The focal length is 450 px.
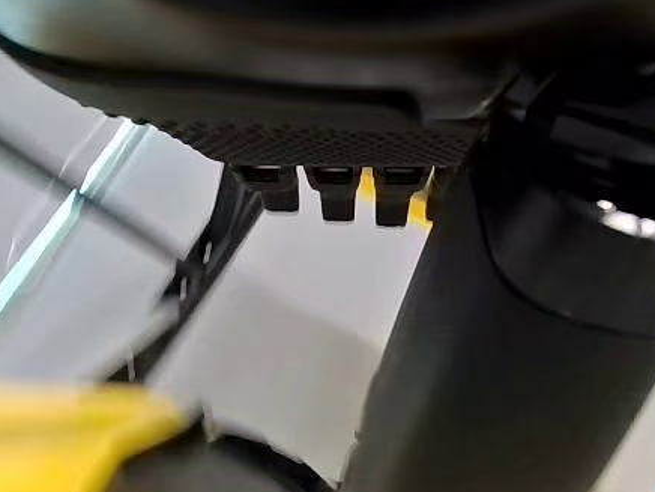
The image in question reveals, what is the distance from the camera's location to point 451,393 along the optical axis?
0.085 meters

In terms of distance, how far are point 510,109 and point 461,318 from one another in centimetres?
3.6

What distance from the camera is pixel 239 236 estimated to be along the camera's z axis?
0.655 m

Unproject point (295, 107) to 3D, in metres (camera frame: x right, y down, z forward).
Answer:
(-0.004, -0.020, 0.066)

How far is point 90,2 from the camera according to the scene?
5.4cm

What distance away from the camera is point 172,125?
0.075 m

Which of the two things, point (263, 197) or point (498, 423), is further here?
point (263, 197)

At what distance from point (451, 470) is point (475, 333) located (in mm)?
34

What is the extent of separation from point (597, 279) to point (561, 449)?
37 mm

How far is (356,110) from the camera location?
65 mm

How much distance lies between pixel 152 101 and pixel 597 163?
0.217 ft

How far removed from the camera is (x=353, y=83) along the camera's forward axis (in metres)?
0.061

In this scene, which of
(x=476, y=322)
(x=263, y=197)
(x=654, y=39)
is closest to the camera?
(x=654, y=39)

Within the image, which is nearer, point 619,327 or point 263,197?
point 619,327

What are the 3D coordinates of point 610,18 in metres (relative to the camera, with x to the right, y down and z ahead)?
(0.033, -0.026, 0.050)

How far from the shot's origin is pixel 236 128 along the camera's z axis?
77 mm

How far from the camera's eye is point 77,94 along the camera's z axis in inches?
2.61

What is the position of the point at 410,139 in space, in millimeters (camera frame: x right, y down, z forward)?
(14, -18, 76)

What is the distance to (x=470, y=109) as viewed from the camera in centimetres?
6.4

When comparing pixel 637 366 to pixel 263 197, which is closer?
pixel 637 366

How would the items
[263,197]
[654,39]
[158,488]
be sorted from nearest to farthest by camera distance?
1. [654,39]
2. [263,197]
3. [158,488]

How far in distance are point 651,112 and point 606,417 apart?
0.053m

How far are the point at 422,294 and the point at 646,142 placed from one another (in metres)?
0.045
